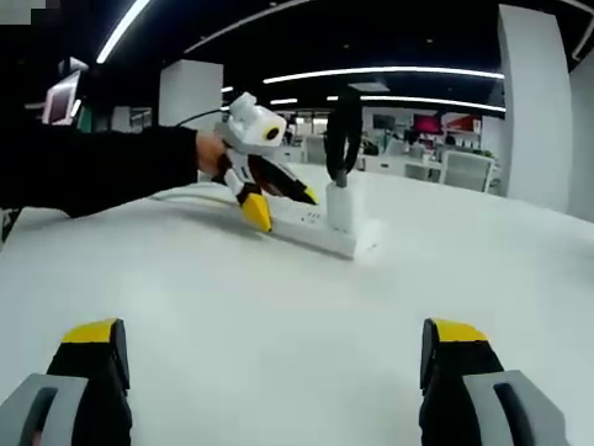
The charger @ x=339, y=208 lies at a distance from the surface at x=83, y=317 of about twenty-five centimetres.
The z-distance from the camera to the surface at x=343, y=162 is twenty-five centimetres.
The surface at x=64, y=251 and the surface at x=128, y=16 sit about three hundred fifty-six centimetres from each other.
